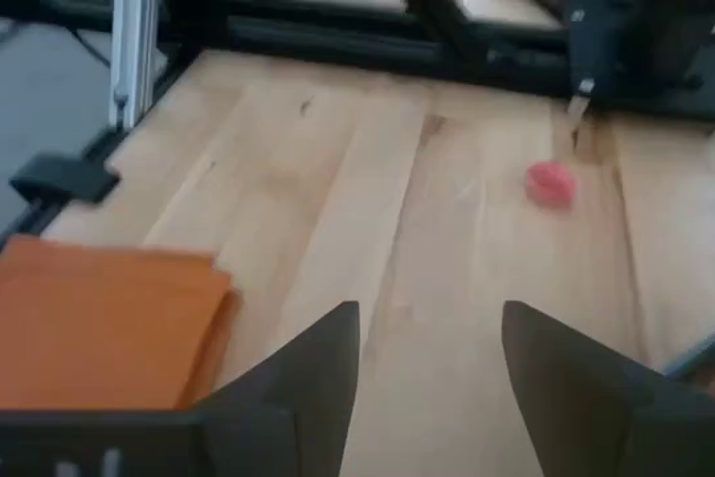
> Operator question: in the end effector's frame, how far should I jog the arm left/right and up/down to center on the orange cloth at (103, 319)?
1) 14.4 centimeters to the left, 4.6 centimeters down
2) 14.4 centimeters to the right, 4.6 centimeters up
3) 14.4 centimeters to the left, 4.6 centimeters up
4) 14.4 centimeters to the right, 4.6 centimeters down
1
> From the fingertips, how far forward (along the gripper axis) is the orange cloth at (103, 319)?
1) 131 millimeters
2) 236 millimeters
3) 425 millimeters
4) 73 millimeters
4
